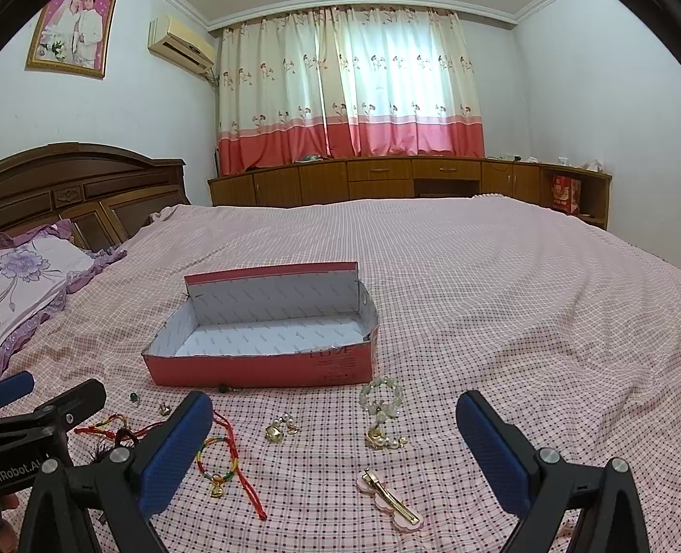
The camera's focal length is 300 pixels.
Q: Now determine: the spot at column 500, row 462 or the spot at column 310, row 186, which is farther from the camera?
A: spot at column 310, row 186
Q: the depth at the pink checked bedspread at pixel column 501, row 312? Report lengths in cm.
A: 38.1
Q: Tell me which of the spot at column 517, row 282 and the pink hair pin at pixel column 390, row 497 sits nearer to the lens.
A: pink hair pin at pixel column 390, row 497
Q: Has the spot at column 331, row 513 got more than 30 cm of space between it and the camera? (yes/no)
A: No
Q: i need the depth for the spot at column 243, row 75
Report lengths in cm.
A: 211.5
